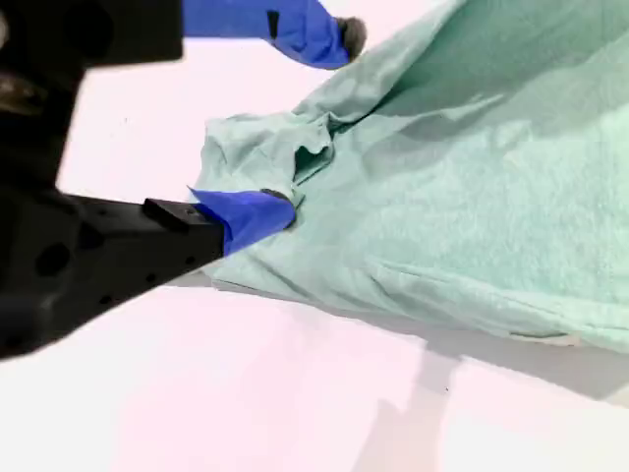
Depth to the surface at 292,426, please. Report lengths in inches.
Approximately 6.6 inches

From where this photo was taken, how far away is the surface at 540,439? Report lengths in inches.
Approximately 4.5 inches

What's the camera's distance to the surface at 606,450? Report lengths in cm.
Approximately 10.5 centimetres

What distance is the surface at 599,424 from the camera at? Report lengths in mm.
Approximately 108 millimetres

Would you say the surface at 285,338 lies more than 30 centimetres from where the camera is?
No

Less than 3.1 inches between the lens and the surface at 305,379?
No

